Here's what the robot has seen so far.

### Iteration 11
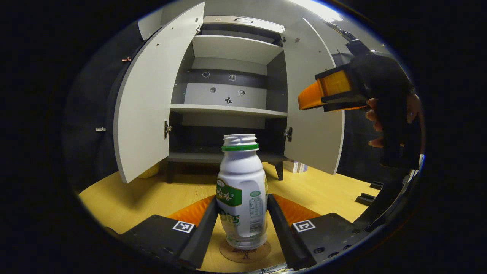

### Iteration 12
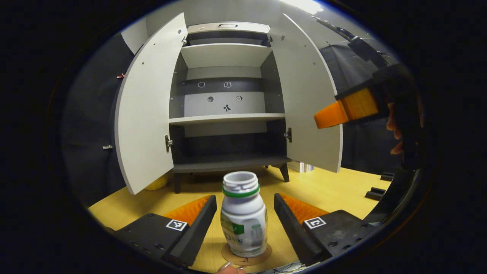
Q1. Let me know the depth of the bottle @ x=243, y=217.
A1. I'd estimate 102 millimetres.

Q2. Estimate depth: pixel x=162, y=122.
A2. Its depth is about 345 millimetres.

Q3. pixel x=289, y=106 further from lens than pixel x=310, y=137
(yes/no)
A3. yes

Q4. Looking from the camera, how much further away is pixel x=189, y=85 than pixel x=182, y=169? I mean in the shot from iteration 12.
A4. 247 millimetres.

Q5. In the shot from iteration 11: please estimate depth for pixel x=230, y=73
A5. Maybe 655 millimetres.

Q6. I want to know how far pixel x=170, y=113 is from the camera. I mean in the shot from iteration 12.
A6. Roughly 440 millimetres from the viewpoint.

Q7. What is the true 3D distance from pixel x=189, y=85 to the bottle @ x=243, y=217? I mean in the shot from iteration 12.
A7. Roughly 793 millimetres.

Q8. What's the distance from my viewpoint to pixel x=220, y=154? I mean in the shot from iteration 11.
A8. Pixel x=220, y=154 sits about 503 millimetres away.

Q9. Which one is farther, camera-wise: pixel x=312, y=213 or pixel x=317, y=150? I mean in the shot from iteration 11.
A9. The more distant is pixel x=317, y=150.

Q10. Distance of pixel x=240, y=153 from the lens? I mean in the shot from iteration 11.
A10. I'd estimate 110 millimetres.

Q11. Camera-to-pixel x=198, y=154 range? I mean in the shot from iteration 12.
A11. It's 668 millimetres away.

